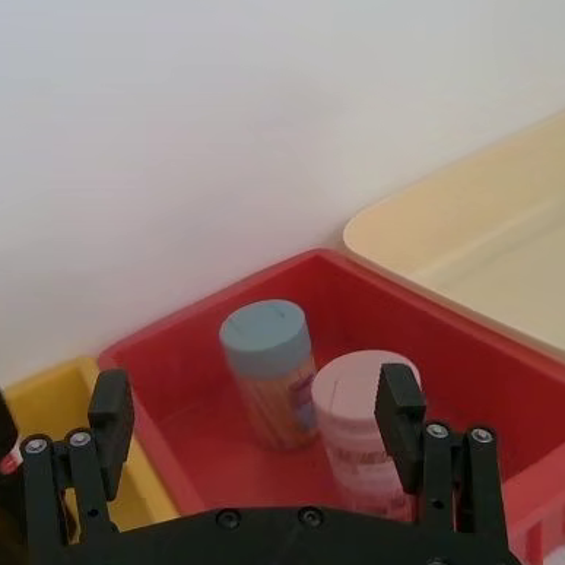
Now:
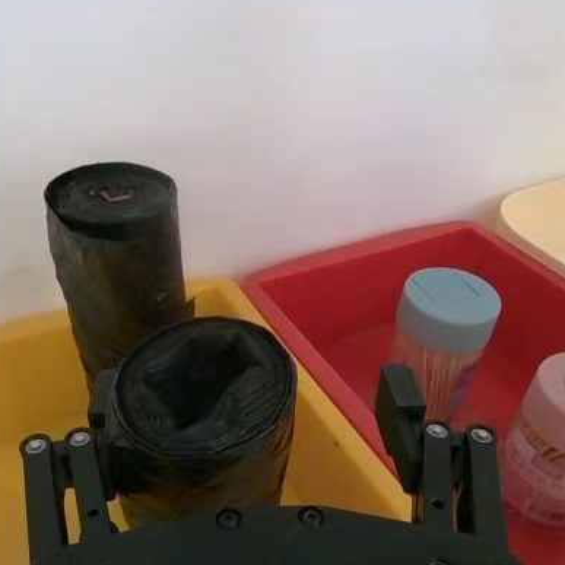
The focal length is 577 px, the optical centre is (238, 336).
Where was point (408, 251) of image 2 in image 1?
[259, 291]
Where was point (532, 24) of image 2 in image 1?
[300, 69]
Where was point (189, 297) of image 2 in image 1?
[50, 381]
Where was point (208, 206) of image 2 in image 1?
[43, 302]
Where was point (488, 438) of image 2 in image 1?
on the gripper
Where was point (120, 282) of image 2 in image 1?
out of view
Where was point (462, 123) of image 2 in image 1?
[271, 168]
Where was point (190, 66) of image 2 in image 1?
out of view
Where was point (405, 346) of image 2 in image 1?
[239, 380]
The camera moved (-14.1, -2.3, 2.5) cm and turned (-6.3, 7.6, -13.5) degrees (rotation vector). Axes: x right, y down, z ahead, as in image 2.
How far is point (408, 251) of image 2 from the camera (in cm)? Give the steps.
In image 1: (259, 291)
Lens distortion: small
Corrected for the turn = (259, 291) rotated by (6.3, -7.6, 13.5) degrees = (200, 224)
Shift in x = 200 − 408 = -208 px
Pixels from centre = 200 − 238 = -38 px
Depth = (focal length × move right − pixels from centre × move ahead) / shift = (577 × (-14.1) − (-38) × 2.5) / (-208) = (-8135.7 − (-95)) / (-208) = -8040.7 / (-208) = 38.7 cm
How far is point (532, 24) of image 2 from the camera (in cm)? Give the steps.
In image 1: (300, 69)
Lens distortion: small
Corrected for the turn = (300, 69) rotated by (6.3, -7.6, 13.5) degrees = (296, 6)
Shift in x = 296 − 532 = -236 px
Pixels from centre = 296 − 238 = 58 px
Depth = (focal length × move right − pixels from centre × move ahead) / shift = (577 × (-14.1) − 58 × 2.5) / (-236) = (-8135.7 − 145) / (-236) = -8280.7 / (-236) = 35.1 cm
